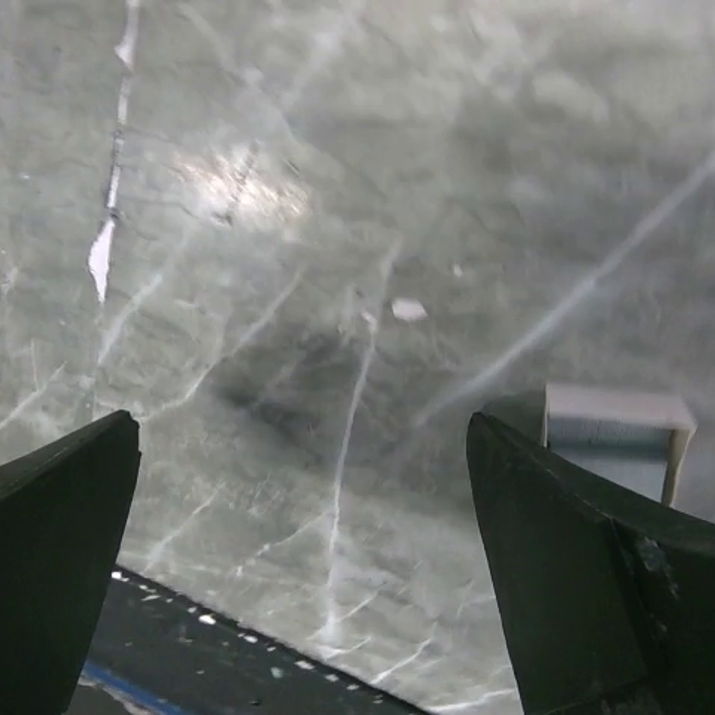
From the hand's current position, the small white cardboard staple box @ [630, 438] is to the right.
